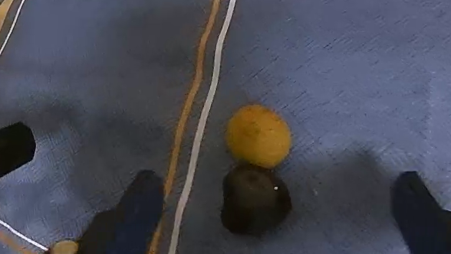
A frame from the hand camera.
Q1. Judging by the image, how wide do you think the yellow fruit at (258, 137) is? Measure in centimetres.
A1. It measures about 2.6 centimetres.

